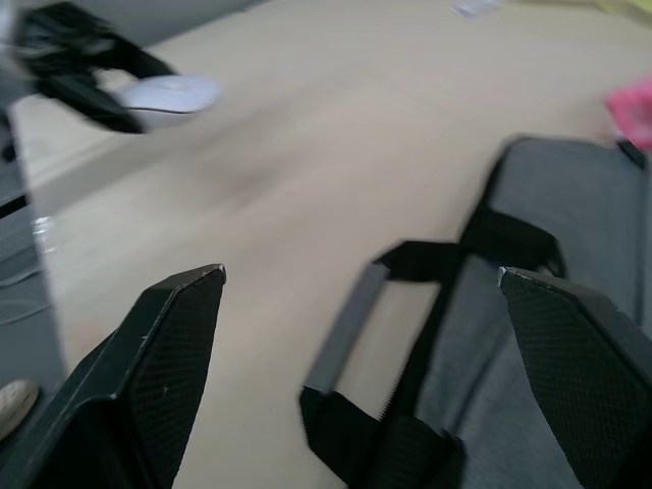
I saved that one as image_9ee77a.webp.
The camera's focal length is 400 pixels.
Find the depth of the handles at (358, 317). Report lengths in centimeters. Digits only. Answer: 25.2
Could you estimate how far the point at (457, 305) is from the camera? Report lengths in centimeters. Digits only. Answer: 21.1
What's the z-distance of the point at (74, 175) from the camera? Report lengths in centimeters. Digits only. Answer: 42.1
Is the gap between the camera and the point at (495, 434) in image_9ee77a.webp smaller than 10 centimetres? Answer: nope
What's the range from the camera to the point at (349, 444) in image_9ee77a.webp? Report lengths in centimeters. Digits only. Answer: 20.1
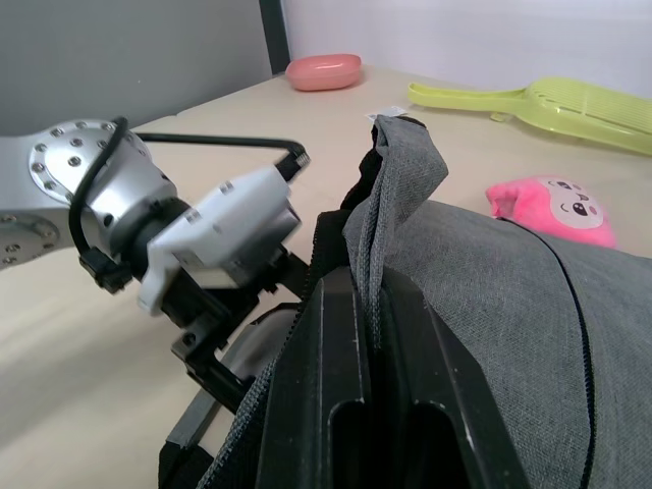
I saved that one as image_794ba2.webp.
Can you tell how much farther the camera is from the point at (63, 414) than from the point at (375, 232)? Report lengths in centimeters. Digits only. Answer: 17.0
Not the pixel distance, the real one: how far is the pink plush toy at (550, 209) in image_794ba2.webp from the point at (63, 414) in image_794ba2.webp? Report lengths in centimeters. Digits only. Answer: 37.8
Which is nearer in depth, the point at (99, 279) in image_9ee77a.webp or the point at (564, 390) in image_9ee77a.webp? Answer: point at (564, 390) in image_9ee77a.webp
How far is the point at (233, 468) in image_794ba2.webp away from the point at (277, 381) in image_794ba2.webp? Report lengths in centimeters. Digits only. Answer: 4.0
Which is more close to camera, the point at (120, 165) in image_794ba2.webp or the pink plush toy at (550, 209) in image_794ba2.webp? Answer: point at (120, 165) in image_794ba2.webp
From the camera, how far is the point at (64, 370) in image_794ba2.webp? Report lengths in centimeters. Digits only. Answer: 28.8
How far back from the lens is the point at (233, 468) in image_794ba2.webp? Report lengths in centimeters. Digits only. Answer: 8.7
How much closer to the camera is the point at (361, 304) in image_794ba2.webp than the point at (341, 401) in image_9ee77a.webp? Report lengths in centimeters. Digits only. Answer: 14.3
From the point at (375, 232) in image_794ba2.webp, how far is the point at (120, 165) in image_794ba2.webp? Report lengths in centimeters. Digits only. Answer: 16.6
